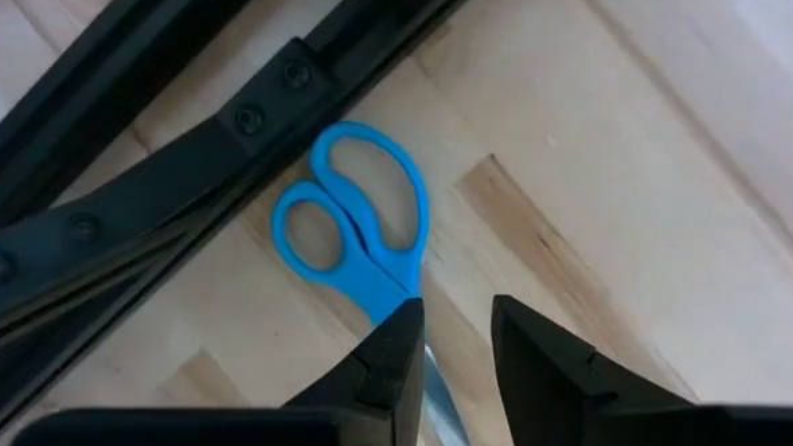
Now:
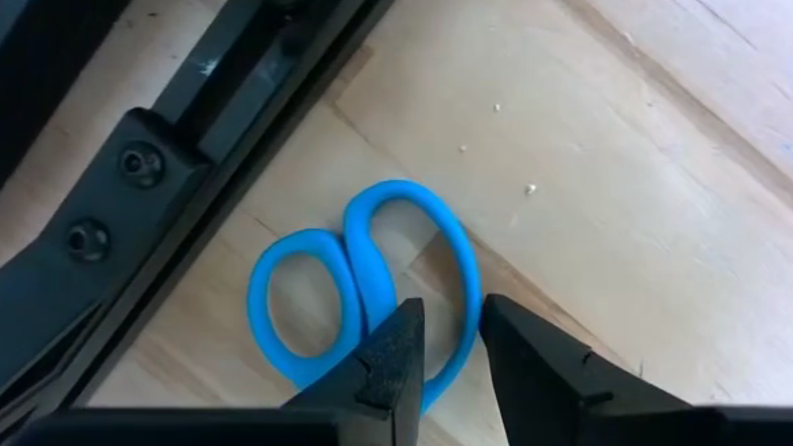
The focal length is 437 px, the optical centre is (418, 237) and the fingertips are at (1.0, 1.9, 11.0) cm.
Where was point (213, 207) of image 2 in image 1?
[323, 117]
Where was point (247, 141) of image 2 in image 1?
[361, 73]
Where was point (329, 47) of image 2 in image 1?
[426, 20]
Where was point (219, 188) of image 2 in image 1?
[335, 102]
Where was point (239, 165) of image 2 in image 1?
[352, 90]
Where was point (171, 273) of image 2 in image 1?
[282, 162]
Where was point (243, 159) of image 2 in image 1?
[356, 85]
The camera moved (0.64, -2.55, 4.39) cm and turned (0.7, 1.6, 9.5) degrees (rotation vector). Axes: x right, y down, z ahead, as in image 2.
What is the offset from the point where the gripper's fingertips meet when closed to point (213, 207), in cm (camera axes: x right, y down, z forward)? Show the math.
In image 1: (323, 117)
Lens distortion: small
Without the rotation = (323, 117) rotated by (-0.7, -1.6, -9.5) degrees = (292, 140)
Parallax in x = 292 - 213 = 79 px
Pixels from centre = 292 - 418 = -126 px
Depth = (focal length × move right - pixels from centre × move ahead) / parallax = (437 × 0.64 - (-126) × 4.39) / 79 = (279.68 - (-553.14)) / 79 = 832.82 / 79 = 10.5 cm
Right of the camera = (x - centre x) × depth / focal length = (213 - 418) × 10.5 / 437 = -4.9 cm
Down from the camera = (y - centre y) × depth / focal length = (207 - 237) × 10.5 / 437 = -0.7 cm
Offset = (right, down, depth) - fingertips = (-4.9, -0.7, 10.5) - (1.0, 1.9, 11.0) = (-5.9, -2.6, -0.5) cm
Would closing now pinch that exact spot? no
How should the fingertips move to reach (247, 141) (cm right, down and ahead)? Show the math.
In image 1: (361, 73)
Lens distortion: small
Without the rotation = (361, 73) rotated by (-0.7, -1.6, -9.5) degrees = (323, 91)
Parallax in x = 323 - 247 = 76 px
Pixels from centre = 323 - 418 = -95 px
Depth = (focal length × move right - pixels from centre × move ahead) / parallax = (437 × 0.64 - (-95) × 4.39) / 76 = (279.68 - (-417.05)) / 76 = 696.73 / 76 = 9.2 cm
Right of the camera = (x - centre x) × depth / focal length = (247 - 418) × 9.2 / 437 = -3.6 cm
Down from the camera = (y - centre y) × depth / focal length = (141 - 237) × 9.2 / 437 = -2.0 cm
Offset = (right, down, depth) - fingertips = (-3.6, -2.0, 9.2) - (1.0, 1.9, 11.0) = (-4.6, -3.9, -1.8) cm
Would closing now pinch that exact spot? no
